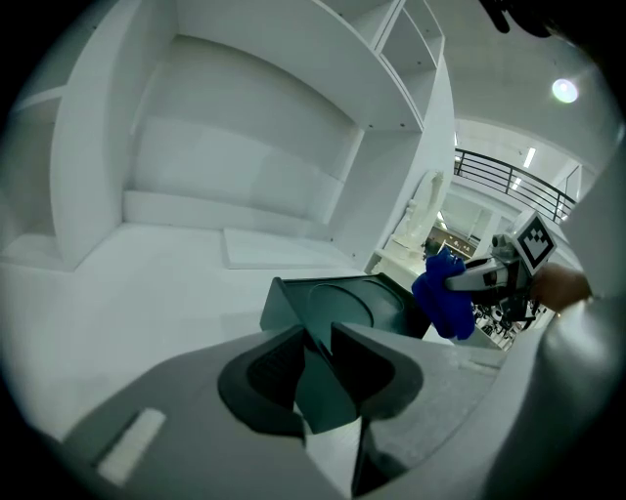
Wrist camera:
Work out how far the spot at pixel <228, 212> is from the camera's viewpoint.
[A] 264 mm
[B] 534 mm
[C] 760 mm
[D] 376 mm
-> D
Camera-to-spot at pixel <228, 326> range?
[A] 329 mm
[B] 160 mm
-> B
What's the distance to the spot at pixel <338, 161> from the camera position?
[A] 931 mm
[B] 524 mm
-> B
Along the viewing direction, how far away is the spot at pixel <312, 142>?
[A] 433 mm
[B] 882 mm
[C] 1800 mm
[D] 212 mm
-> A
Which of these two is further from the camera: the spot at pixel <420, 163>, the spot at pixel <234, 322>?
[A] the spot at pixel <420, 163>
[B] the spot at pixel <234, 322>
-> A
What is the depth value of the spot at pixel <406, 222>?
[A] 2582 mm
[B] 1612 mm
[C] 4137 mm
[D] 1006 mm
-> D
